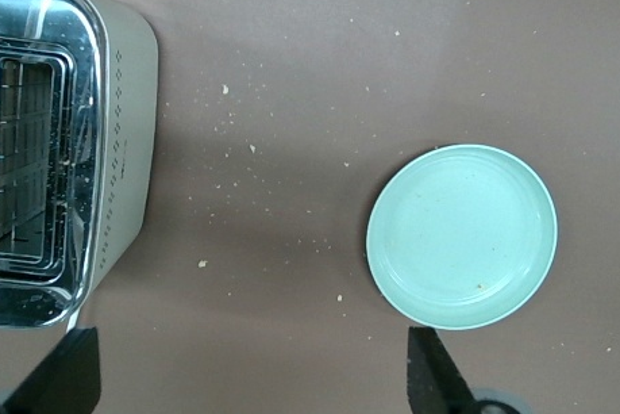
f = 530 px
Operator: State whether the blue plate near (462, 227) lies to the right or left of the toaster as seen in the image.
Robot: right
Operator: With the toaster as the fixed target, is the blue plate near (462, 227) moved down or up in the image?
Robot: up
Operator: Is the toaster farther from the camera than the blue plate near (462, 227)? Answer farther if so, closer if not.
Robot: closer
